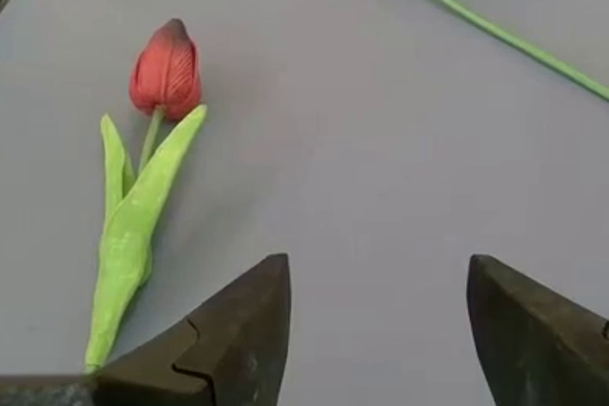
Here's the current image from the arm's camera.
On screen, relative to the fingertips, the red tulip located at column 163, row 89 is higher.
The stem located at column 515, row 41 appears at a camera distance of 11.2 in.
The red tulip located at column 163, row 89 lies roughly 6.6 in from the fingertips.
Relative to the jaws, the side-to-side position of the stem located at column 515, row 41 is 3.6 in right.
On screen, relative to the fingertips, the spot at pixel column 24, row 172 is higher.
